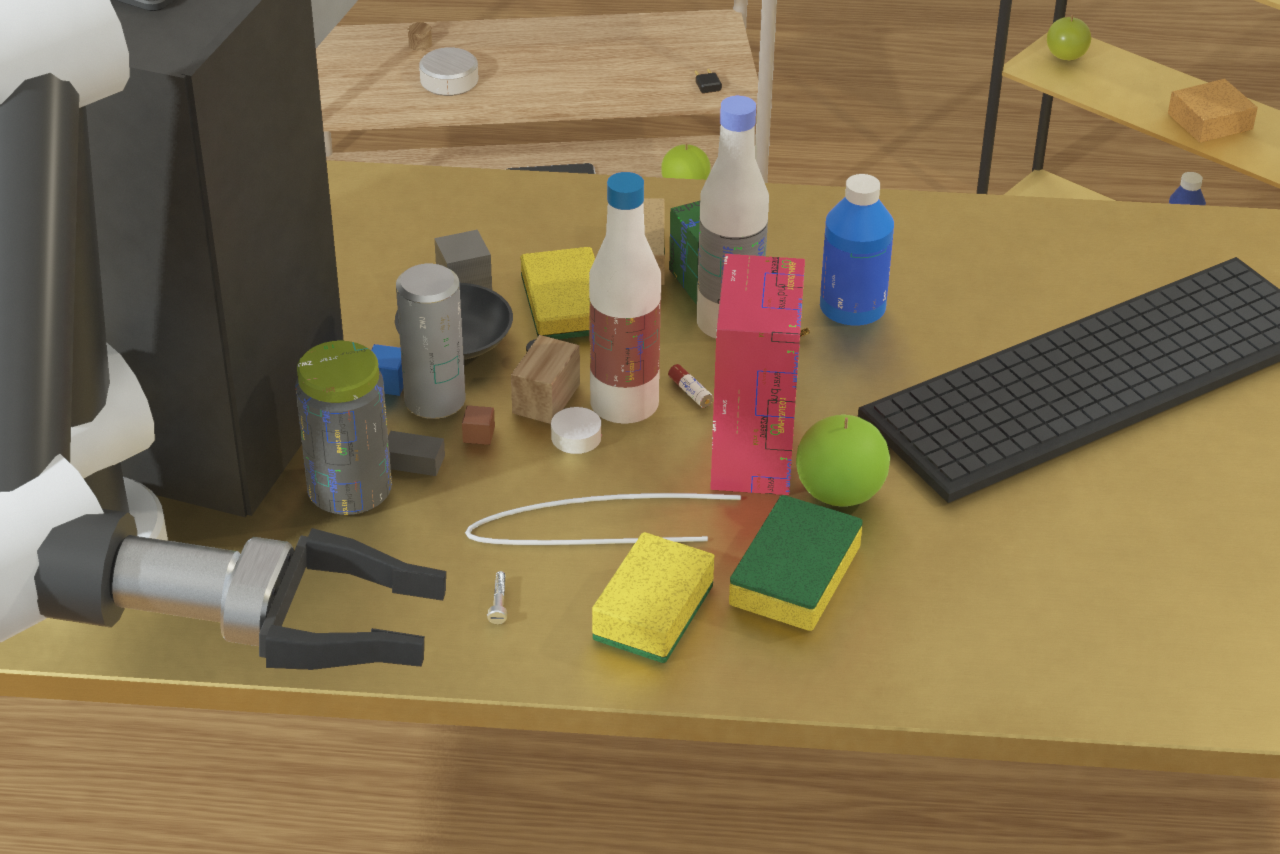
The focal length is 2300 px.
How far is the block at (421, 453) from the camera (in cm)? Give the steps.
True size ≈ 4.7 cm
Opposite edges: (389, 449), (443, 457)
Size in the image = √((443 - 389)² + (457 - 449)²) = 55 px
Depth = focal length · true size / size in the image = 2300 · 4.7 / 55 = 196.5 cm
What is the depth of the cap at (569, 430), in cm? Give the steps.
True size ≈ 4.2 cm
Opposite edges: (551, 430), (600, 430)
Size in the image = 600 - 551 = 49 px
Depth = focal length · true size / size in the image = 2300 · 4.2 / 49 = 197.1 cm
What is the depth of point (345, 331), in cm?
208.9
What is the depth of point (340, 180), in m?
2.272
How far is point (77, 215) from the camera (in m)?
1.594
